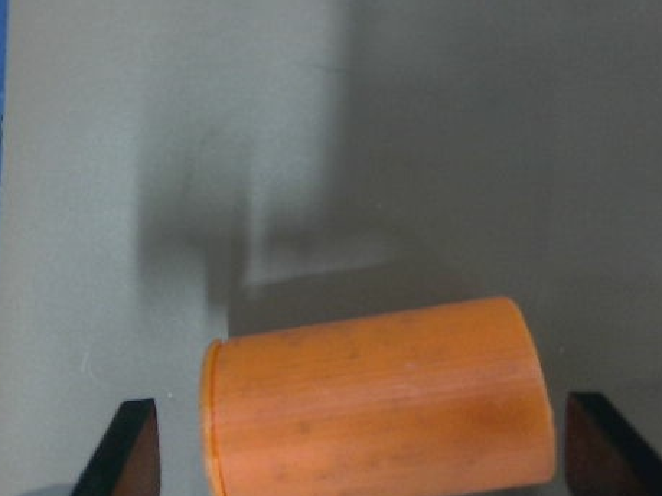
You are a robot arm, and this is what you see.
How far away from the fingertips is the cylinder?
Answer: 6 mm
